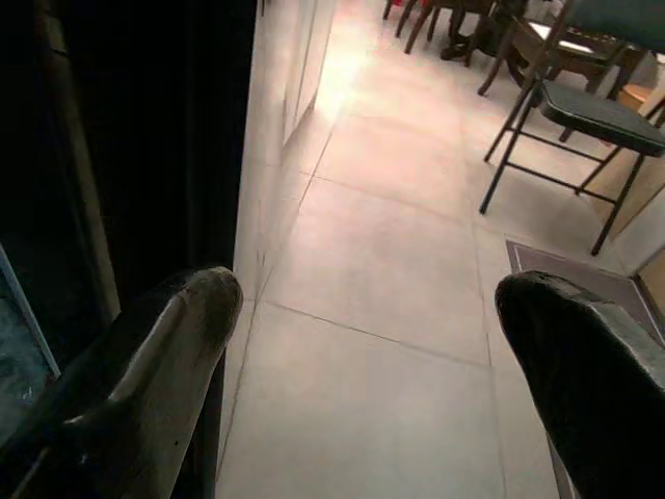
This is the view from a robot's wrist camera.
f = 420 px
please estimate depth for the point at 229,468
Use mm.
756
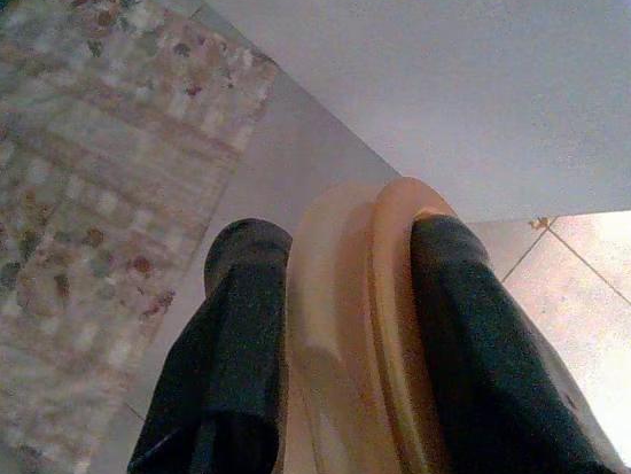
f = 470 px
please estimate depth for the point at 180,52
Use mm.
638
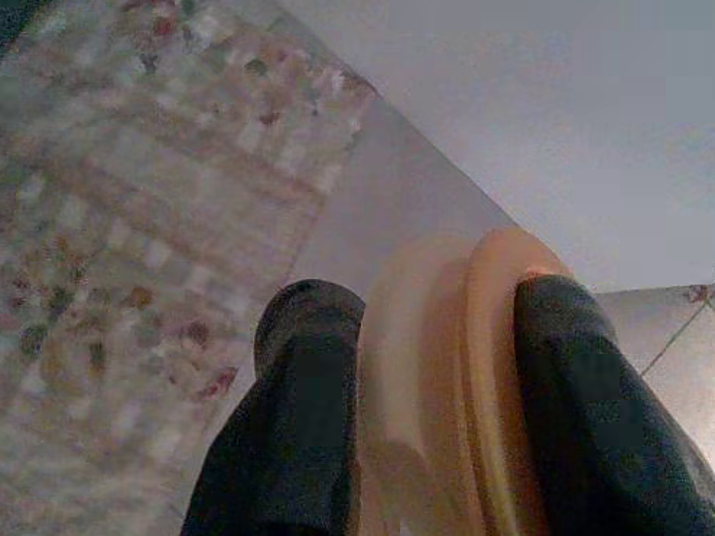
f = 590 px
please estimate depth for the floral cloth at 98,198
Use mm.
663
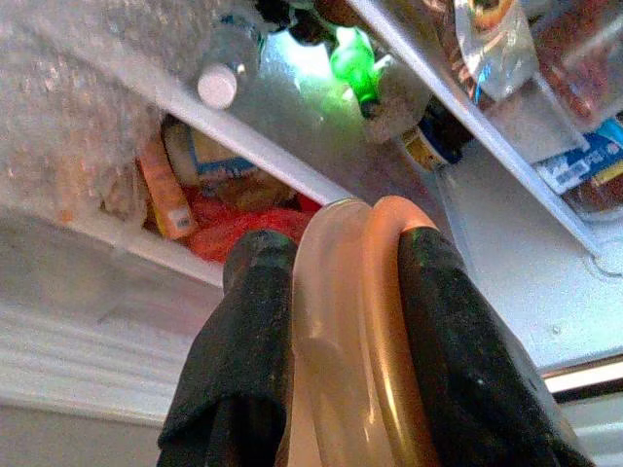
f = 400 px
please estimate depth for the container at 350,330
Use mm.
71
